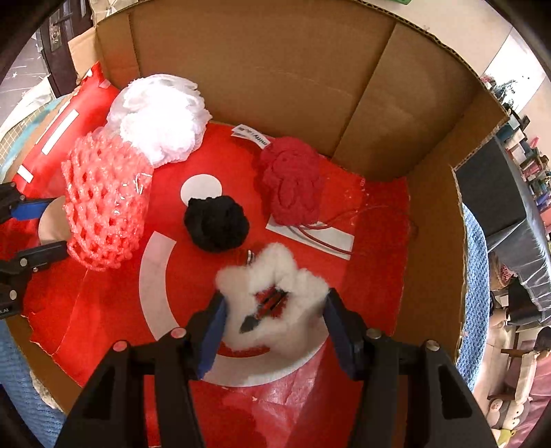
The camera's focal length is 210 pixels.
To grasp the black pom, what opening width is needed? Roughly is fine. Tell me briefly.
It measures about 4 cm.
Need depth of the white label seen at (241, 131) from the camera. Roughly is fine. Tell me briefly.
15 cm from the camera.
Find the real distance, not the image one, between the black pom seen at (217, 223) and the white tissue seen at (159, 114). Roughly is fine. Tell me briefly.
Somewhere around 9 cm.
